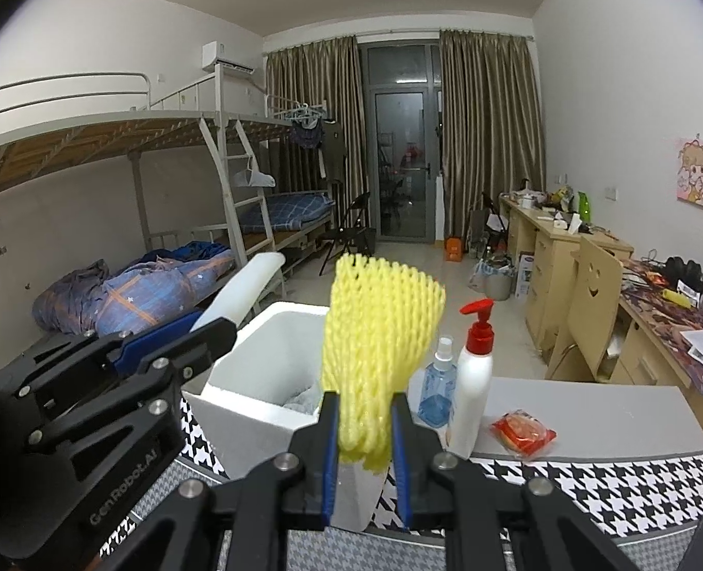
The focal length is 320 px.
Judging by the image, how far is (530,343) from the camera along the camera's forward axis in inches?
70.34

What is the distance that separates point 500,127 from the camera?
297.9 cm

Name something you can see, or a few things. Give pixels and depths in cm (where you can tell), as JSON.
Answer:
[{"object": "red-capped pump bottle", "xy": [475, 381], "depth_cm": 28.0}, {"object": "metal bunk bed", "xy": [105, 139]}, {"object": "yellow foam net", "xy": [376, 340]}, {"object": "box", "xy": [250, 381], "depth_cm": 32.0}]

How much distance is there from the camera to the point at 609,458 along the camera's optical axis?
0.264 meters

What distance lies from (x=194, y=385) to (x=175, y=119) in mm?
1871

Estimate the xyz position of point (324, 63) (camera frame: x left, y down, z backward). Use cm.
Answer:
(35.4, -275.3, -319.5)

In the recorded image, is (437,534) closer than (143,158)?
Yes

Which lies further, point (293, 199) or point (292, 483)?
point (293, 199)

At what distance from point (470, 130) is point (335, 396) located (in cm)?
374.2

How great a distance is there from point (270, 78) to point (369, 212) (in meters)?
2.305

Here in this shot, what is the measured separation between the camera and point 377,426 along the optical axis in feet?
0.321

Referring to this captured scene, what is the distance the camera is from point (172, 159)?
2377mm

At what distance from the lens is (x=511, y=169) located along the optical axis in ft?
10.209

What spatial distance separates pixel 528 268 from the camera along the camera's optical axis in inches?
88.24

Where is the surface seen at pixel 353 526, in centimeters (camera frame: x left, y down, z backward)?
(0.0, 23.2, -24.1)

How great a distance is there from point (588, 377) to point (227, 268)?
215.8 centimetres

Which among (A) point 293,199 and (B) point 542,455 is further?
(A) point 293,199

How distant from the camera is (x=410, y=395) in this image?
0.443m
